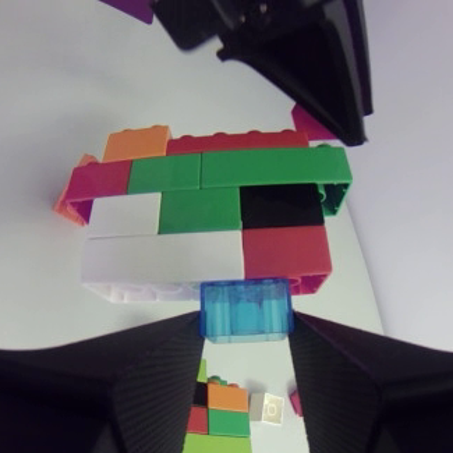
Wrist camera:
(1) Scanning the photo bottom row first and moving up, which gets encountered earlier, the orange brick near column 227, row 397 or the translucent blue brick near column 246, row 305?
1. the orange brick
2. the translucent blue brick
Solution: 1
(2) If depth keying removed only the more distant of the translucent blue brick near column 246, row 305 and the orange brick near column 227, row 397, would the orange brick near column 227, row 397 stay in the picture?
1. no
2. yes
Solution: 1
